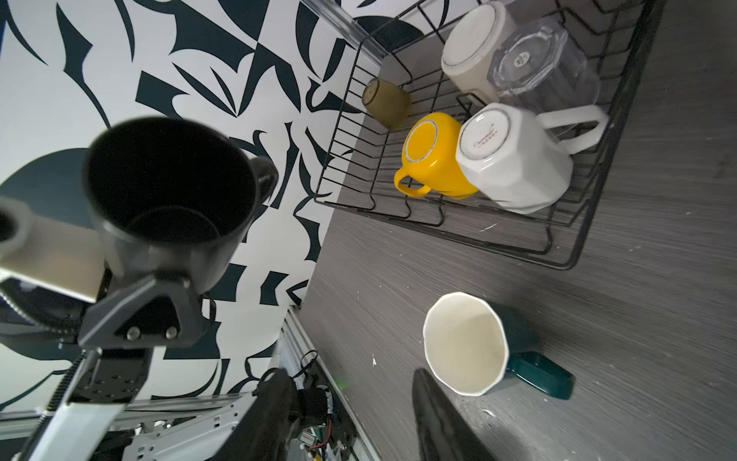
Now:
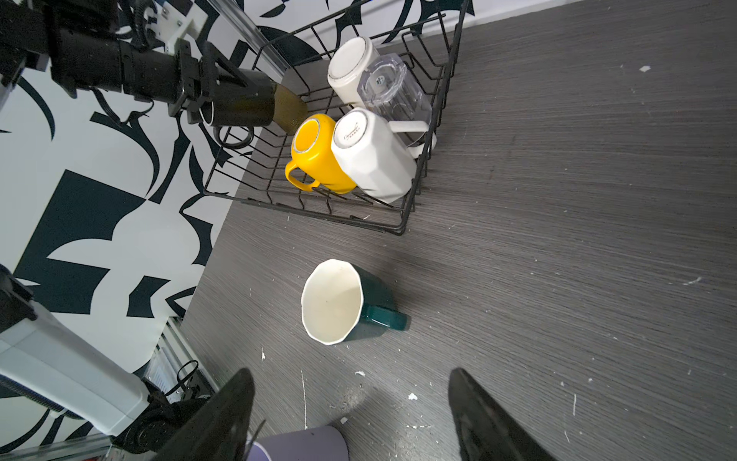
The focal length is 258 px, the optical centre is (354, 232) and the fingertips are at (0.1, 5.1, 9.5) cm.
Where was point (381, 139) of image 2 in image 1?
[529, 143]
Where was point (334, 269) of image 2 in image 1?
[461, 300]
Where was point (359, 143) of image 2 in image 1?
[499, 152]
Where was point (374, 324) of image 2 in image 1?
[519, 378]
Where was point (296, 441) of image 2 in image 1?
out of view
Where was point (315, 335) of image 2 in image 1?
[440, 375]
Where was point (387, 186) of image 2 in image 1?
[531, 197]
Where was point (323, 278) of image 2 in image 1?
[447, 308]
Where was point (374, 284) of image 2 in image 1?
[508, 319]
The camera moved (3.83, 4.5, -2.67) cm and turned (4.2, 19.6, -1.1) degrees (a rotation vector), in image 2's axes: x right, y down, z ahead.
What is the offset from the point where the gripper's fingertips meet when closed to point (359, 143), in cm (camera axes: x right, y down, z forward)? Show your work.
Match in image 1: (499, 152)
Lens distortion: small
With the camera's turn undone = (499, 152) rotated by (-4.2, -19.6, 1.1) degrees = (398, 182)
Parallax in x = 398 - 359 = 39 px
Pixels from centre = 398 - 354 = 44 px
Depth = (focal length * move right - pixels from centre * move ahead) / parallax = (258 * 3.83 - 44 * (-2.67)) / 39 = (988.14 - (-117.48)) / 39 = 1105.62 / 39 = 28.3 cm
Right of the camera: about 0.5 cm
Down from the camera: about -9.1 cm
Offset = (right, down, depth) - fingertips = (0.5, -9.1, 28.3) - (0.1, 5.1, 9.5) = (0.4, -14.2, 18.8) cm
Between the fingers? no
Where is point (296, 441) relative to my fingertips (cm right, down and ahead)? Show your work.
Match in image 1: out of view, so can't triangulate
Estimated depth: about 28.4 cm
Right of the camera: about -6.4 cm
Down from the camera: about 21.5 cm
Offset = (right, down, depth) - fingertips = (-6.4, 21.5, 28.4) - (0.1, 5.1, 9.5) = (-6.5, 16.4, 18.9) cm
Between the fingers? no
